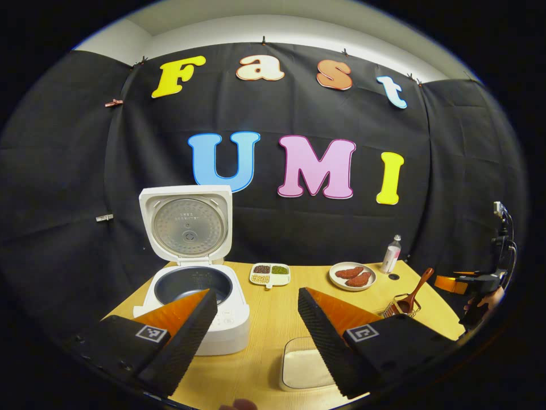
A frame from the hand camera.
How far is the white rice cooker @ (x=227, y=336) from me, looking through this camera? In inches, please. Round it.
9 in
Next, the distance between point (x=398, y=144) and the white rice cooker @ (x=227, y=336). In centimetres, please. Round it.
111 cm
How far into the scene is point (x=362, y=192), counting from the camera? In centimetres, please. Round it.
79 cm
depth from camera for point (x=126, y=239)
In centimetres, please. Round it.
75 cm
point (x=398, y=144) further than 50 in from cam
no
